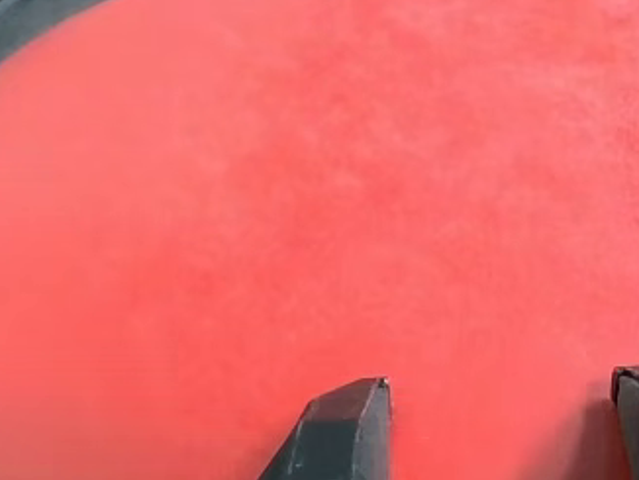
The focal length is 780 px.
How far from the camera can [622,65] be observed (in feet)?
0.443

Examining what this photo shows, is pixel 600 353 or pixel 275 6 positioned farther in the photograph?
pixel 275 6

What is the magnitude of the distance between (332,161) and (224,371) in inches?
1.60

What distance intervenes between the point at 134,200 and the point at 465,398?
6.2 centimetres

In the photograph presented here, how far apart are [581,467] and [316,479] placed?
0.134ft

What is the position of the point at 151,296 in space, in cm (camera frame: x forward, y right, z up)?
(11.8, -2.4, -0.9)

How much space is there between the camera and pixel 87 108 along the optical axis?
0.142 m

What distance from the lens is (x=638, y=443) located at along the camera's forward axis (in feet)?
0.284

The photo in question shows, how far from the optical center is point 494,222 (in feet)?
0.390

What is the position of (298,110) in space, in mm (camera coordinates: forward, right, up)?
(138, -3, 22)

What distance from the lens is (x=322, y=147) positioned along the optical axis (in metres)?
0.132

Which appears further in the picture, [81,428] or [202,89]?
[202,89]

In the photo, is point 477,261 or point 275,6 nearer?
point 477,261

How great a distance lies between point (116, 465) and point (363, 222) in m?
0.050

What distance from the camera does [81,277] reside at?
0.396 feet

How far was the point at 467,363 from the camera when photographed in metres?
0.105

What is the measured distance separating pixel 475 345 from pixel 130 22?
9.2 cm

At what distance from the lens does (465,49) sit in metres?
0.143

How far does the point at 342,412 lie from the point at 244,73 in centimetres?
7.7

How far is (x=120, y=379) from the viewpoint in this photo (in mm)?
110

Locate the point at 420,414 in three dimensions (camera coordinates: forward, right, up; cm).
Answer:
(10.2, 1.4, -2.4)
